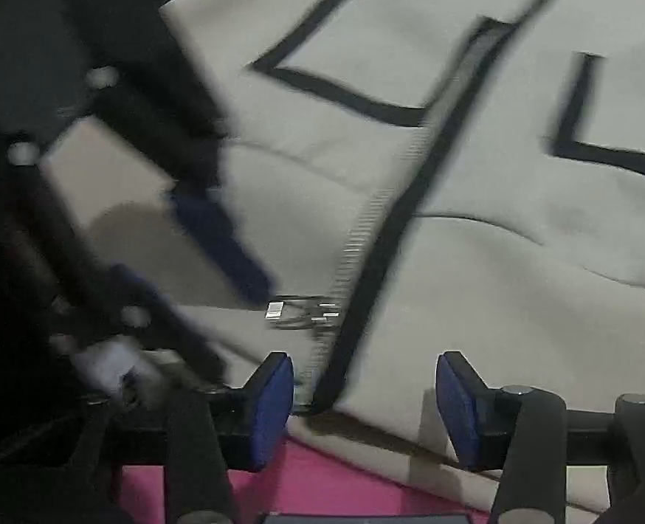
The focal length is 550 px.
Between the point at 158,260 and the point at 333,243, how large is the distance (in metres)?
0.076

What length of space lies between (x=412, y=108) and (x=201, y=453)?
0.723ft

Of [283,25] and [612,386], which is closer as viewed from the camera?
[612,386]

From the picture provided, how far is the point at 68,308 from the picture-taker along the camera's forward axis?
14.7 centimetres

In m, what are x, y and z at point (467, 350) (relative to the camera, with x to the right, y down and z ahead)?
(0.050, 0.031, 0.186)

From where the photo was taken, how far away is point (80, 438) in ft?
0.251

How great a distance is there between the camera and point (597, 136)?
231 millimetres

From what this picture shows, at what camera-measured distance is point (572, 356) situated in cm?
18.0

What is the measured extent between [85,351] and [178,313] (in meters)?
0.036

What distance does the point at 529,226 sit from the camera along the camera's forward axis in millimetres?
207

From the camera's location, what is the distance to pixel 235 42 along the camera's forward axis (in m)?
0.303

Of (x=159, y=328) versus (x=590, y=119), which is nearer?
(x=159, y=328)

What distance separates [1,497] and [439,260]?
174 millimetres

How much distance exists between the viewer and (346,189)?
23.4 cm

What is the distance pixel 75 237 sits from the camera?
14.5 centimetres

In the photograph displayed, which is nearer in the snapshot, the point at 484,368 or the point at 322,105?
the point at 484,368

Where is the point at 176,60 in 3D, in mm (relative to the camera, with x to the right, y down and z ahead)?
(-52, -70, 179)
